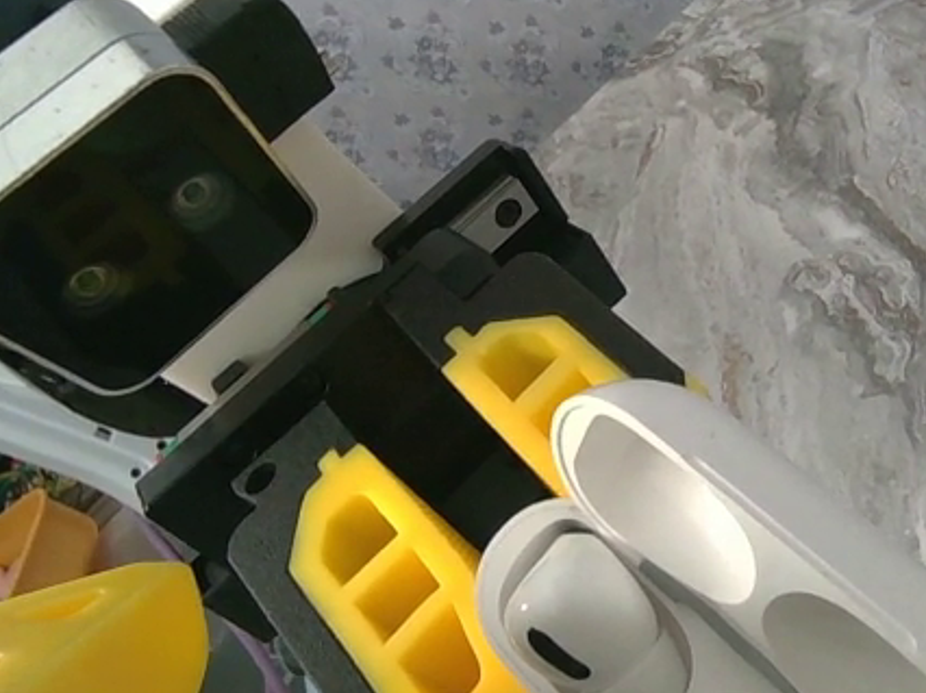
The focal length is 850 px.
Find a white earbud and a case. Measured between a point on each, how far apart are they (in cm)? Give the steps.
White earbud: pixel (581, 620), depth ≈ 8.6 cm
Case: pixel (774, 618), depth ≈ 7.8 cm
Difference in the image plane ≈ 1.8 cm
Depth difference = 8.6 - 7.8 = 0.8 cm
Distance = √(difference in the image plane² + depth difference²) = √(1.8² + 0.8²) = 2.0 cm
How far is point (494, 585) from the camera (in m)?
0.092
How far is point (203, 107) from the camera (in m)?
0.106
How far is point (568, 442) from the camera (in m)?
0.095
